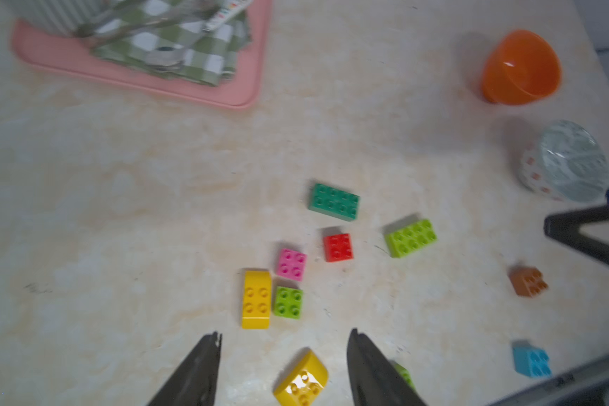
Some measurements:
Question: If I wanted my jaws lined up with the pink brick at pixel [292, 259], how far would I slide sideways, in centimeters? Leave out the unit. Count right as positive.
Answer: +1.7

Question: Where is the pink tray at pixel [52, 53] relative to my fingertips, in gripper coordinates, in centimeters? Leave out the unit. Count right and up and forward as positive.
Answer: [-27.9, +11.4, +27.9]

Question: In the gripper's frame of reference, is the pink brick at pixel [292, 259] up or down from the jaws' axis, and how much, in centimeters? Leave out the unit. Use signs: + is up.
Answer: -9.4

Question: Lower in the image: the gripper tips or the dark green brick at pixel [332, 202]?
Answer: The gripper tips

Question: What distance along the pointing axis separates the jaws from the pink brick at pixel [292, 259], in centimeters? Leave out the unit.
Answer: 16.5

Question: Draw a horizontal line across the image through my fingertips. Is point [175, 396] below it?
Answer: Yes

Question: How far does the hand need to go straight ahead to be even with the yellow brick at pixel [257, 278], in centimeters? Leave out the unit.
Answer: 15.2

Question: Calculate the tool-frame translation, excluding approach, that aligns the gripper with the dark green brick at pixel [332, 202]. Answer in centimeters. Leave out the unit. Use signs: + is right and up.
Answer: [+6.9, -4.3]

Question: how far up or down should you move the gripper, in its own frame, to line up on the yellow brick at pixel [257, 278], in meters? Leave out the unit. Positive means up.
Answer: -0.109

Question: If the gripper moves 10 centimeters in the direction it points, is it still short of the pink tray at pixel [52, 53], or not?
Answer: Yes

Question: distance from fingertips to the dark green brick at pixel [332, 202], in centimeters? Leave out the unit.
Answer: 22.5

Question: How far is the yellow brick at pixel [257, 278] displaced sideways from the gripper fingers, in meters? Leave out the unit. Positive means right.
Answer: -0.025

